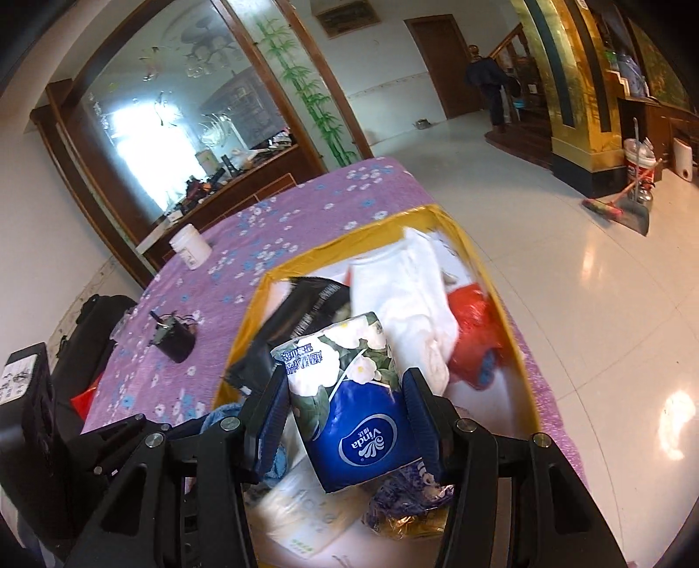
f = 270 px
**If I'm looking through this camera, how far away is the Facial tissue pack @ x=306, y=511? A rough figure will do.**
119 millimetres

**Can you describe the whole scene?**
A black gripper holds a blue and white Vinda pack above a yellow-rimmed box of assorted items on a table. The room has a shiny pale floor, a gold and black pillar and a large mirror. A person in dark clothes stands near a staircase in the background.

**If I'm looking through this camera, how far away is the red bag @ x=474, y=332? A rough figure will do.**
148 millimetres

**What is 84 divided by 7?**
12

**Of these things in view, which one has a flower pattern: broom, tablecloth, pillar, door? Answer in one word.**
Tablecloth

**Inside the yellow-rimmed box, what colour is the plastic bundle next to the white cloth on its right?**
Red

